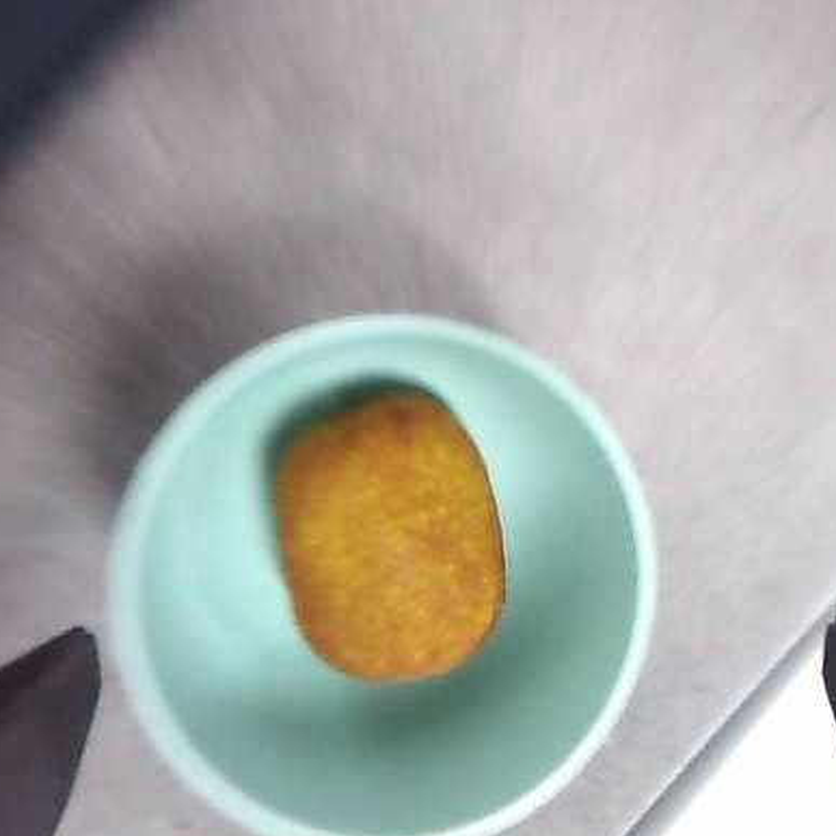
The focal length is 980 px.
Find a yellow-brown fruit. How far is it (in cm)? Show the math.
Location: (392, 536)
Edges: (357, 404), (425, 676)
Size in the image = √((425 − 357)² + (676 − 404)²) = 280 px
True size ≈ 6.9 cm
Depth = focal length × true size / size in the image = 980 × 6.9 / 280 = 24.1 cm
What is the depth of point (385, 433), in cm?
23.5
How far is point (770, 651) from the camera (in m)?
0.29
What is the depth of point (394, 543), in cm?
23.1
